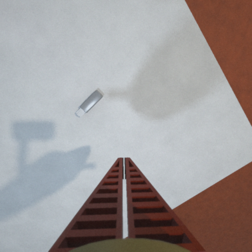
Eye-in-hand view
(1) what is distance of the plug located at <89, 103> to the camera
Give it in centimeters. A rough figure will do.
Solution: 23 centimeters
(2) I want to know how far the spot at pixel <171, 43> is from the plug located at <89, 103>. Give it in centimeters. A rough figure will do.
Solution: 17 centimeters
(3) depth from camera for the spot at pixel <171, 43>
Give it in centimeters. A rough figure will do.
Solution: 21 centimeters
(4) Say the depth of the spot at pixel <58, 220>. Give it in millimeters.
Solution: 342 millimeters
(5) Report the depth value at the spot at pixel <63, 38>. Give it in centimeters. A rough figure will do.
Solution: 21 centimeters
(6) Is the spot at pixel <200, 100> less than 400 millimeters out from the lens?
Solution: Yes
